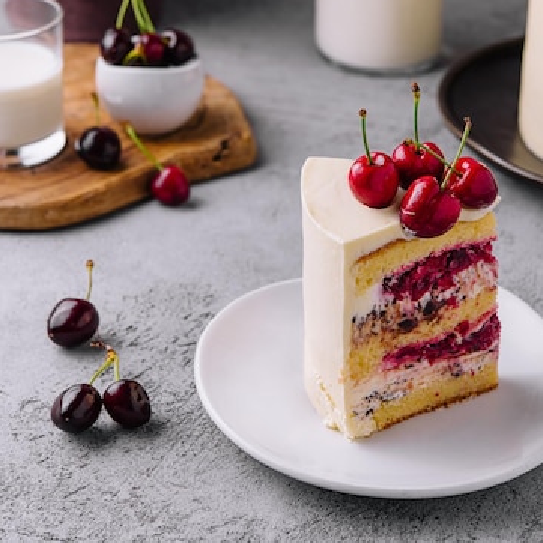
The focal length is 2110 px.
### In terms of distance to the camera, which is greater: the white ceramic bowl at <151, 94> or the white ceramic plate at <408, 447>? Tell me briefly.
The white ceramic bowl, it's more distant.

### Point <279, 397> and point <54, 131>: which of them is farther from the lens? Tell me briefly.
Point <54, 131> is farther.

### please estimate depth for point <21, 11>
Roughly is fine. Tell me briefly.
About 1.29m from the camera.

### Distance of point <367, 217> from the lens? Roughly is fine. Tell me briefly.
1.02m from the camera.

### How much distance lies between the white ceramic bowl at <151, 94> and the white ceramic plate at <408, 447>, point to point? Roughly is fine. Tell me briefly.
It comes to 0.33m.

